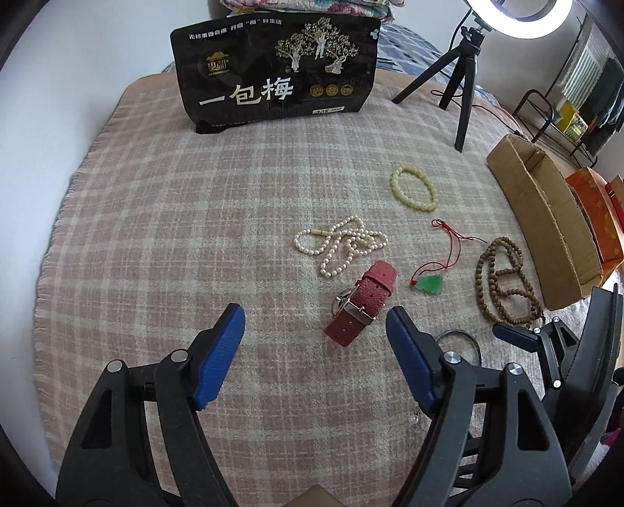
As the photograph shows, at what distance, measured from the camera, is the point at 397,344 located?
0.302 ft

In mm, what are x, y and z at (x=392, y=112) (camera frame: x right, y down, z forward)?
(124, -204, 315)

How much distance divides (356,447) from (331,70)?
37.9 cm

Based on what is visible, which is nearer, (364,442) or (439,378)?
(439,378)

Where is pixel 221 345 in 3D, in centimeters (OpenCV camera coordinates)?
(-3.5, 3.8, 8.1)

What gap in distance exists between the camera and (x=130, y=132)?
252mm

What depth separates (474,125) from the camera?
350mm

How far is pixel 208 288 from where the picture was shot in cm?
17.6

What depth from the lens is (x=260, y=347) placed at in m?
0.162

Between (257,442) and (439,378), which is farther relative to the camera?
(257,442)

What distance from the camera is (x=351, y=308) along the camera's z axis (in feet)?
0.439

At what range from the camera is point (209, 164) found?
0.231 m

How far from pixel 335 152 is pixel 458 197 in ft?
0.521

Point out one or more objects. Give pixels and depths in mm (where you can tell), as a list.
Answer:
- brown bead necklace (503, 280)
- pink plaid blanket (195, 218): 202 mm
- white pearl necklace (339, 243)
- ring-light tripod (466, 92)
- open cardboard box (546, 218)
- black snack bag (277, 66): 213 mm

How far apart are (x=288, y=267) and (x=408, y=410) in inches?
6.19

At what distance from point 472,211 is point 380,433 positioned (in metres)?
0.258

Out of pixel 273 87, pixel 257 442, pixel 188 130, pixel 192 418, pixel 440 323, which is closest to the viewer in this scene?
pixel 192 418

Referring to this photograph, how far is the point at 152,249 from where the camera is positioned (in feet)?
0.601
